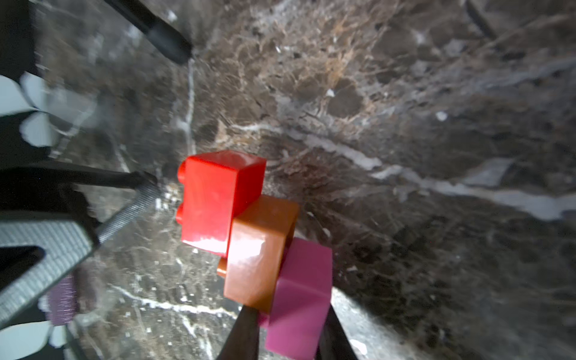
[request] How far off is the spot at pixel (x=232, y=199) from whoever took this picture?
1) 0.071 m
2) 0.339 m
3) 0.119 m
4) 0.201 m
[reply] 1
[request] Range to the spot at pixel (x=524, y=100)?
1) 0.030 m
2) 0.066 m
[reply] 2
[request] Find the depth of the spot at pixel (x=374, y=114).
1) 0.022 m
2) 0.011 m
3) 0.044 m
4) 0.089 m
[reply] 4
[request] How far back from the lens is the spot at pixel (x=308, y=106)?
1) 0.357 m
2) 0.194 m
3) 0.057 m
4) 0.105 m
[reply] 4
